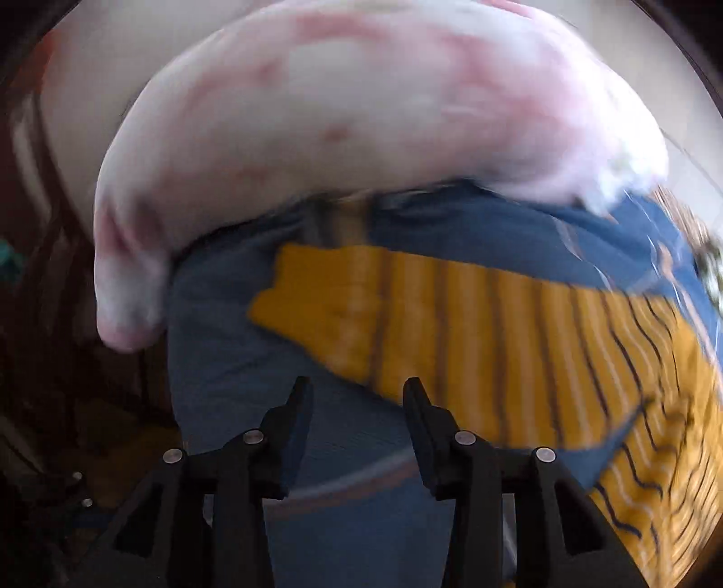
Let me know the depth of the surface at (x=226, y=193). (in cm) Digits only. 16.4
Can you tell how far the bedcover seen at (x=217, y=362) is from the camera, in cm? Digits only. 15.4
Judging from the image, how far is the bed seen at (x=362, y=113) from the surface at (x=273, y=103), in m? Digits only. 0.055
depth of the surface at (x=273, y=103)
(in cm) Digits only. 12.1
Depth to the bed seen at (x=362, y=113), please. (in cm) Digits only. 14.2
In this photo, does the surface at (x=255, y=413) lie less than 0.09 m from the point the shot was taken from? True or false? False
